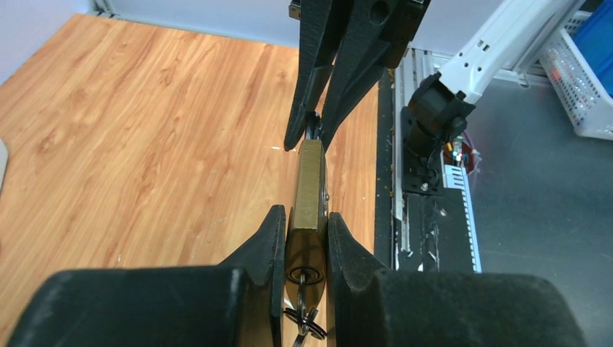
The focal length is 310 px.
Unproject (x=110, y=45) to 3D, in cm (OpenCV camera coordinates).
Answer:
(-42.8, -28.0, 65.7)

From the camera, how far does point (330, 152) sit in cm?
55.3

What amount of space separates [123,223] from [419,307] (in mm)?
507

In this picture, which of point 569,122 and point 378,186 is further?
point 569,122

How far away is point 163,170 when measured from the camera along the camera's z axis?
503 millimetres

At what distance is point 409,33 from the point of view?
6.76 inches

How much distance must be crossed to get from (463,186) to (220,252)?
0.41m

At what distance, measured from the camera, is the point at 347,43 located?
14.4 centimetres

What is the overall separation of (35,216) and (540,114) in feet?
3.04

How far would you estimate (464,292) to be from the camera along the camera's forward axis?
35 millimetres

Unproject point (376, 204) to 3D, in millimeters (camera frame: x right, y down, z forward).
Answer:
(105, 45, 512)

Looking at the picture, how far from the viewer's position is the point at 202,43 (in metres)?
0.69

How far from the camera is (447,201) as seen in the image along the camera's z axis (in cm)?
51.8

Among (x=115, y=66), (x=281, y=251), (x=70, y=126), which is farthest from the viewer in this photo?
(x=115, y=66)

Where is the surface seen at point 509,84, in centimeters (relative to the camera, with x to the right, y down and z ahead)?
(44.8, -20.8, 70.2)

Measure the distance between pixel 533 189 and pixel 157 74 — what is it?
742 millimetres

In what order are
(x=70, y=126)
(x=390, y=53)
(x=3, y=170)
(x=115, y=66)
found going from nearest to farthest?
(x=390, y=53) → (x=3, y=170) → (x=70, y=126) → (x=115, y=66)

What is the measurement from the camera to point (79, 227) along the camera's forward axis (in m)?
0.44

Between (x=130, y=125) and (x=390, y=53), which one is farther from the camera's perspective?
(x=130, y=125)

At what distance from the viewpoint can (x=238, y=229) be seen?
0.46 m

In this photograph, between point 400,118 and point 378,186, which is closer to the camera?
point 378,186

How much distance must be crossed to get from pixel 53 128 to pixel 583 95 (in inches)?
38.63

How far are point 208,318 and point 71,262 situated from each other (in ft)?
1.65
